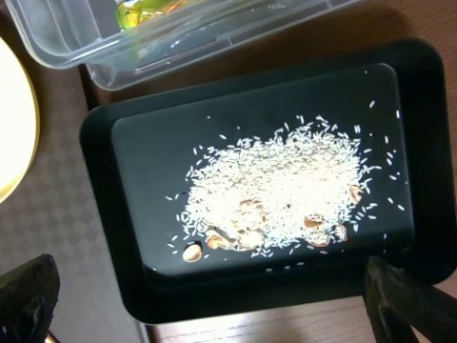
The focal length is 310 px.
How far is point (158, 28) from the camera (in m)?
0.168
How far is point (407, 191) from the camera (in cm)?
26.4
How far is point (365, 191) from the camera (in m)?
0.266
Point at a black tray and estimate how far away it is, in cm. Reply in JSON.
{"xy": [174, 290], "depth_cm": 29.4}
